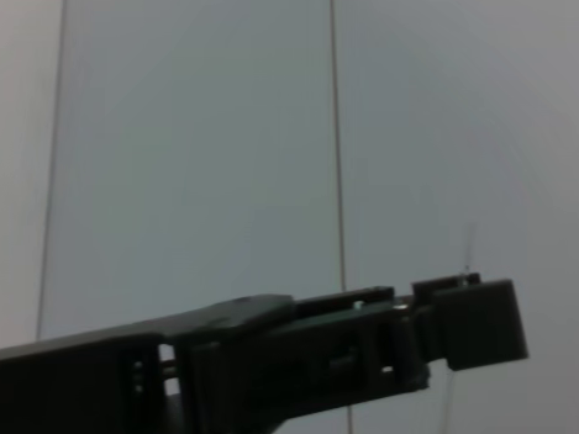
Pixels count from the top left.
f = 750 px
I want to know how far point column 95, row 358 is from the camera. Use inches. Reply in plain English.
The camera sees point column 95, row 358 at a depth of 6.5 in.
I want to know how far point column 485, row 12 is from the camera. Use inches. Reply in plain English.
The camera sees point column 485, row 12 at a depth of 21.2 in.
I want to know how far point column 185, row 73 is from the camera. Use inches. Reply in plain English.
The camera sees point column 185, row 73 at a depth of 28.5 in.
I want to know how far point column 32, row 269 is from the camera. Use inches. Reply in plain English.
The camera sees point column 32, row 269 at a depth of 31.1 in.
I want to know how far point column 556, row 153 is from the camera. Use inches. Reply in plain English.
The camera sees point column 556, row 153 at a depth of 19.3 in.
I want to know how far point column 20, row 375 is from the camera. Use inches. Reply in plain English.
The camera sees point column 20, row 375 at a depth of 6.6 in.
